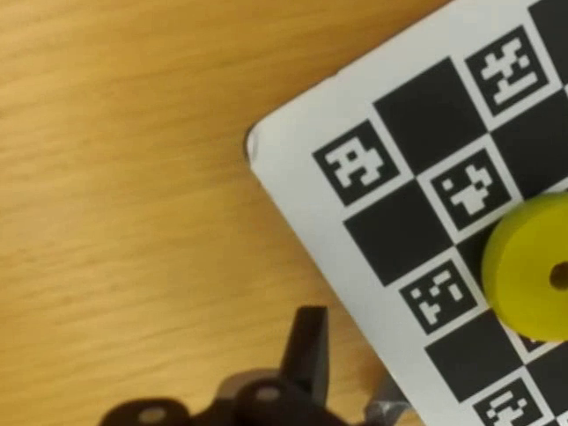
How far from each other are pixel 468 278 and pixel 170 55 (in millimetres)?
90

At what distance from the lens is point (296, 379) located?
4.86 inches

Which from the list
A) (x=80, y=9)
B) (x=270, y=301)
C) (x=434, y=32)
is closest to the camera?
(x=434, y=32)

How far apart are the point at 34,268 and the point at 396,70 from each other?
4.28 inches

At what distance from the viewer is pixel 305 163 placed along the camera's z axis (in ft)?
0.48

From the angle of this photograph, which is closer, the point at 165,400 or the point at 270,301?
the point at 165,400

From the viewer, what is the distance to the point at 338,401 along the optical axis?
0.616 ft

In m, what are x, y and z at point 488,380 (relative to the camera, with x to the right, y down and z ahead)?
(0.054, 0.044, 0.163)

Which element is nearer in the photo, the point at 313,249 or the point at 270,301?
the point at 313,249

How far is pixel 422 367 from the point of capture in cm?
16.1

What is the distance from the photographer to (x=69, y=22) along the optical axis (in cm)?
16.2

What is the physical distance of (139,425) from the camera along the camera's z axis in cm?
10.6

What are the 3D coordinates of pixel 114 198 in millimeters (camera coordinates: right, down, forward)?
(-42, -4, 174)

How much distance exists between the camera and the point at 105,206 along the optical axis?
6.90 inches

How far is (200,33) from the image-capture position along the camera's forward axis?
0.16 meters

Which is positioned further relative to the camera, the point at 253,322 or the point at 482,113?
the point at 253,322

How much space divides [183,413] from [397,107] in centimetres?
7.9

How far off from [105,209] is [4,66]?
40mm

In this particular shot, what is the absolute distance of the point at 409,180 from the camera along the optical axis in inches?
5.84

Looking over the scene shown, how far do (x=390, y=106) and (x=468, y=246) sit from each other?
1.53 inches

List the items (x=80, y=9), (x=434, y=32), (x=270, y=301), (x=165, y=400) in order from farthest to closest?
(x=270, y=301), (x=80, y=9), (x=434, y=32), (x=165, y=400)

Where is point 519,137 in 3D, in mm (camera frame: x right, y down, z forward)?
(55, -18, 146)

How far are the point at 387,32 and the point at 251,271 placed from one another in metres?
0.07
